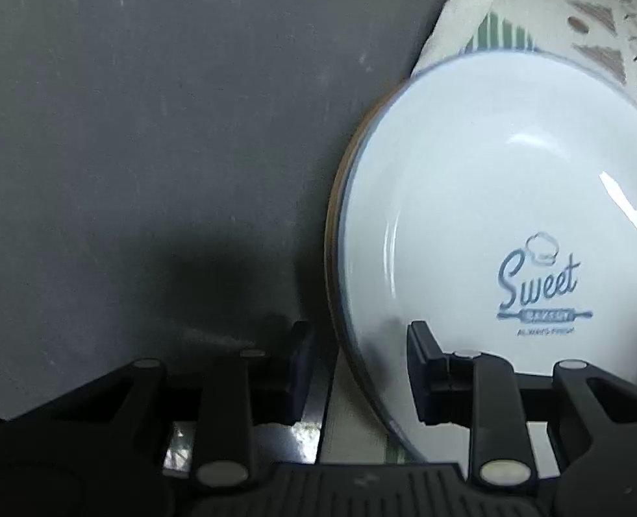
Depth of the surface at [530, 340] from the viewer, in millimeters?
186

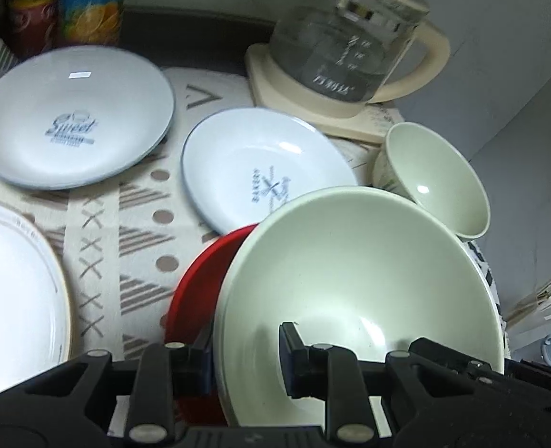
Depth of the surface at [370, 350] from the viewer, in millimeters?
192

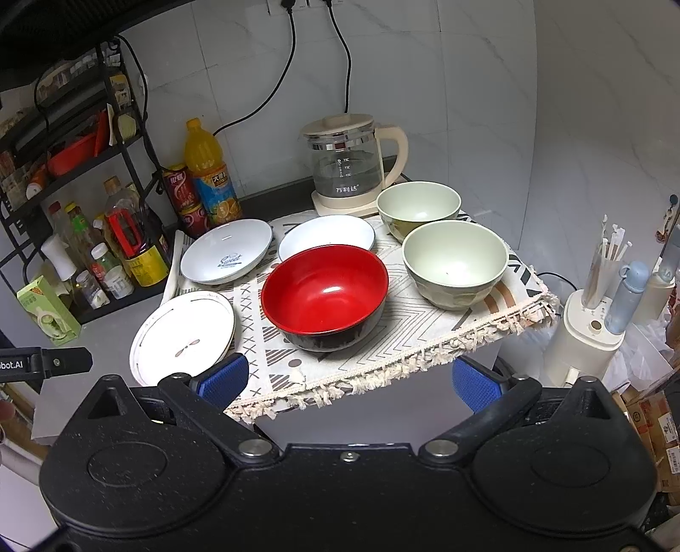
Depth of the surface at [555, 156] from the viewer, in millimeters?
839

